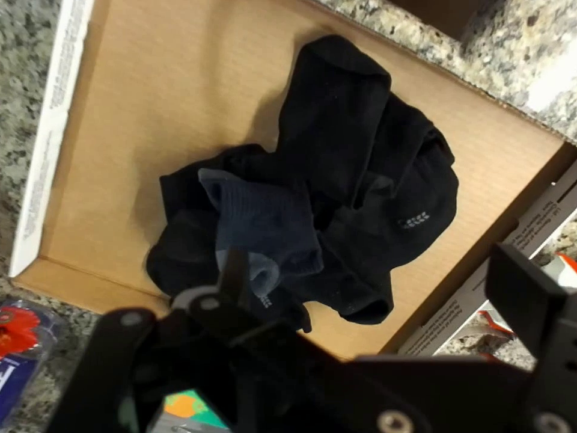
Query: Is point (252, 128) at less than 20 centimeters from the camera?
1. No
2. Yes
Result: 1.
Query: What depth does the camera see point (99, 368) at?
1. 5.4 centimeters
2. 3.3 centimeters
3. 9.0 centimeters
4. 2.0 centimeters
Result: 3.
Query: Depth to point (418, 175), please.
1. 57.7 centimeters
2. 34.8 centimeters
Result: 2.
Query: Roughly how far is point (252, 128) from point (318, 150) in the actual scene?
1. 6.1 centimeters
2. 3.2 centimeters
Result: 1.
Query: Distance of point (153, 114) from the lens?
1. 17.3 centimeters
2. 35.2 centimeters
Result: 2.
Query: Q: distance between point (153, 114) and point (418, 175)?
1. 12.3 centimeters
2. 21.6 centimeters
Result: 2.
